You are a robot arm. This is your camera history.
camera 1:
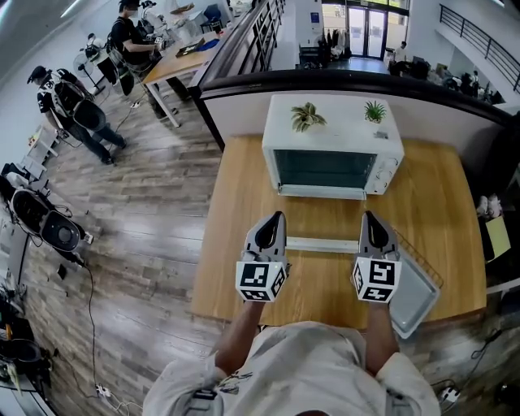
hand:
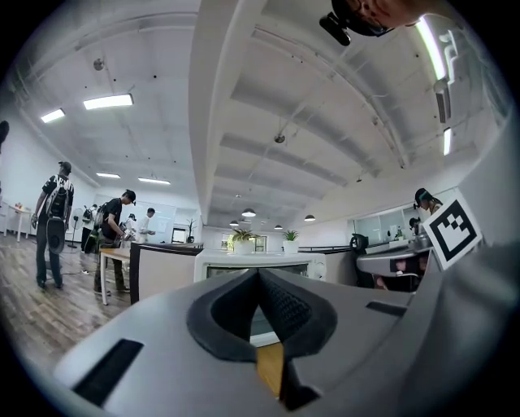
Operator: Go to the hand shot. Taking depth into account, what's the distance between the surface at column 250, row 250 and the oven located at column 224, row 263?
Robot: They're about 0.09 m apart.
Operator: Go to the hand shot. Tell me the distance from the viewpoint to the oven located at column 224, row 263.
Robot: 0.27 m, roughly.
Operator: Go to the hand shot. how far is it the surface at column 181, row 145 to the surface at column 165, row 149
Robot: Around 0.58 m, point to point.
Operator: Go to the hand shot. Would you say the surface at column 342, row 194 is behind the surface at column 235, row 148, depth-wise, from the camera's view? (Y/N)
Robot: Y
